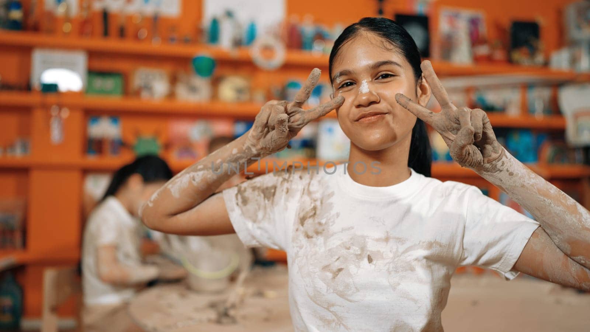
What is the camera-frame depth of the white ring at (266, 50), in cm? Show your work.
Opposite edges: (250, 52), (285, 52)
Real size across the line of sight ≈ 26.2 cm
Size in the image = 285 - 250 = 35 px
Focal length ≈ 430 px
Depth = focal length * real size / size in the image = 430 * 26.2 / 35 = 321.9 cm
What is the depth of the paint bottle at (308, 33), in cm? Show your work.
Opposite edges: (307, 15), (307, 50)
Real size across the line of sight ≈ 27.5 cm
Size in the image = 50 - 15 = 35 px
Depth = focal length * real size / size in the image = 430 * 27.5 / 35 = 337.9 cm
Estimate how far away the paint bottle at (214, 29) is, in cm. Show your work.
Opposite edges: (214, 17), (213, 44)
Real size across the line of sight ≈ 20.1 cm
Size in the image = sqrt((214 - 213)^2 + (44 - 17)^2) = 27 px
Depth = focal length * real size / size in the image = 430 * 20.1 / 27 = 320.1 cm
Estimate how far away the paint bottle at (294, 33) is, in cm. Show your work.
Opposite edges: (293, 16), (293, 49)
Real size across the line of sight ≈ 25.9 cm
Size in the image = 49 - 16 = 33 px
Depth = focal length * real size / size in the image = 430 * 25.9 / 33 = 337.5 cm
